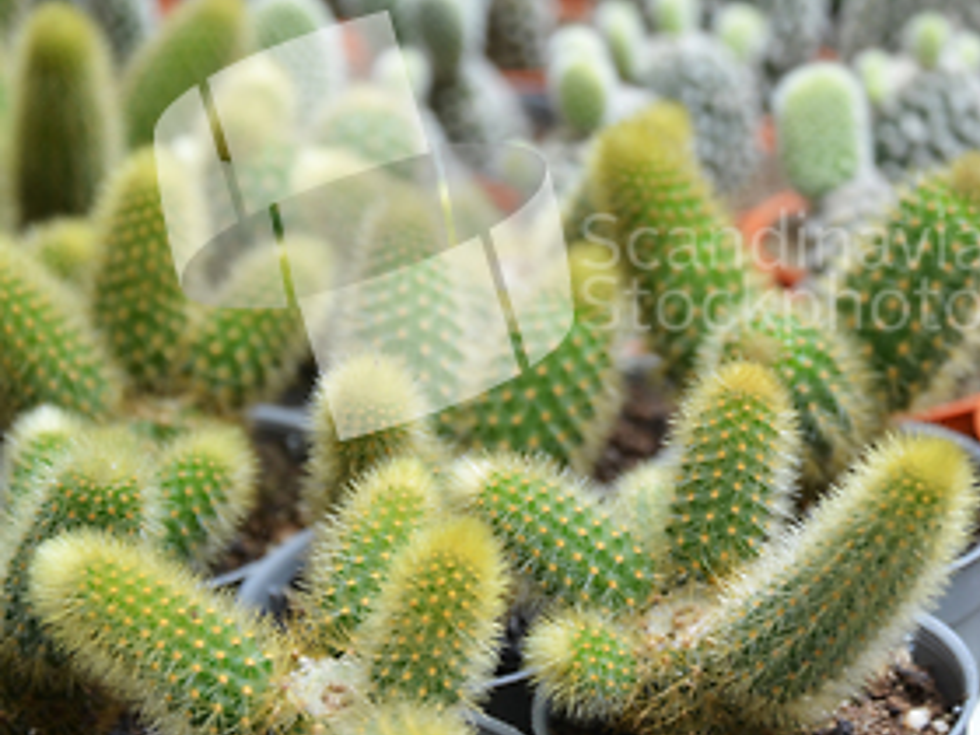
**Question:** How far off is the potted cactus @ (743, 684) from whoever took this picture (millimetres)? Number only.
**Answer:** 332

